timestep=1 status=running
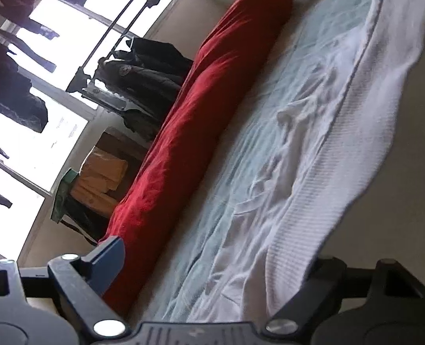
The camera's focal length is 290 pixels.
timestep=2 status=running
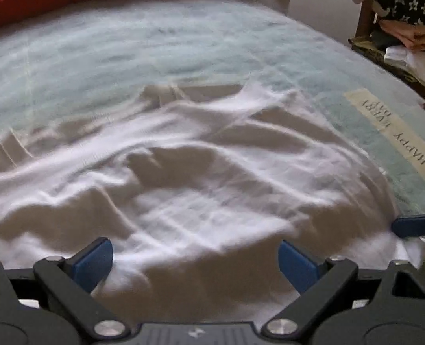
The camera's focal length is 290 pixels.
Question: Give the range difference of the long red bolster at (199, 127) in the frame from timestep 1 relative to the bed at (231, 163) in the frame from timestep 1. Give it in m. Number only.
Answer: 0.135

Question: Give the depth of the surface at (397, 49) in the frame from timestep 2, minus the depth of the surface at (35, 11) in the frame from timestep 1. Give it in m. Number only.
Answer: -1.147

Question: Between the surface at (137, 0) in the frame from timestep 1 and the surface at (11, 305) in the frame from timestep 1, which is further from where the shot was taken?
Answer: surface at (137, 0) in the frame from timestep 1

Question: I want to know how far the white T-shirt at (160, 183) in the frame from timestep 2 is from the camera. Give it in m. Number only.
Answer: 0.196

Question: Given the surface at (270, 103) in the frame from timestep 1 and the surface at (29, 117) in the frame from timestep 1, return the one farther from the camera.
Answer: surface at (29, 117) in the frame from timestep 1

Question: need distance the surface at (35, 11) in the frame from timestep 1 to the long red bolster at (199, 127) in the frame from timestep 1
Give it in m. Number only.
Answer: 2.402

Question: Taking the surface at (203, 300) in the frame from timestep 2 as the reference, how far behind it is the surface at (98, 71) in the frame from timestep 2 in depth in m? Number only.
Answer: 0.170

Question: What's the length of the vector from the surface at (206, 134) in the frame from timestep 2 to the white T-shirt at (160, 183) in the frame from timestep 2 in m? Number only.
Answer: 0.062

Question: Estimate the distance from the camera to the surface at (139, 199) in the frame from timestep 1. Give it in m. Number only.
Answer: 0.691

